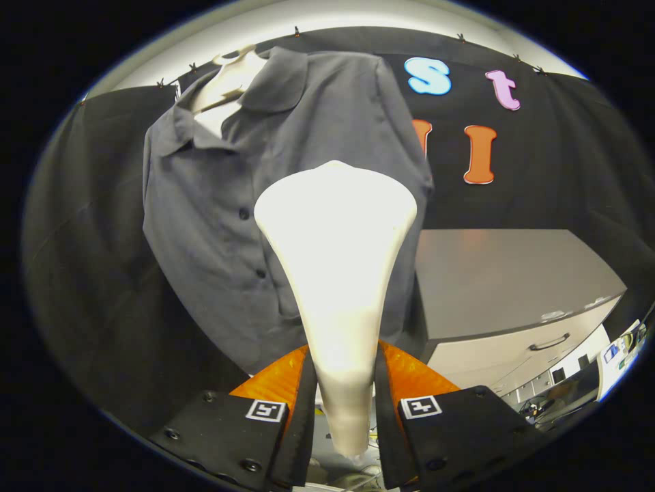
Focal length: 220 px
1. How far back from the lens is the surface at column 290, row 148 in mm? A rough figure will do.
252
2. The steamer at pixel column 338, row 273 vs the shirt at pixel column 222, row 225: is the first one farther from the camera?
no
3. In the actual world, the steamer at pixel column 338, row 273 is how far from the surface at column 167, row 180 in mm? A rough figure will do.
323
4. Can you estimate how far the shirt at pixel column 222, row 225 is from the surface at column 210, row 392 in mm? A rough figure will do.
276
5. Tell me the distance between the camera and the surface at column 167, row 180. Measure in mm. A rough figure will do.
264
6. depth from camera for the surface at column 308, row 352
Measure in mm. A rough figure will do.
125
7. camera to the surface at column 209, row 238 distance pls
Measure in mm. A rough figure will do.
308
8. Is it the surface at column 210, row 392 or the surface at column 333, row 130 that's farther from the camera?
surface at column 333, row 130
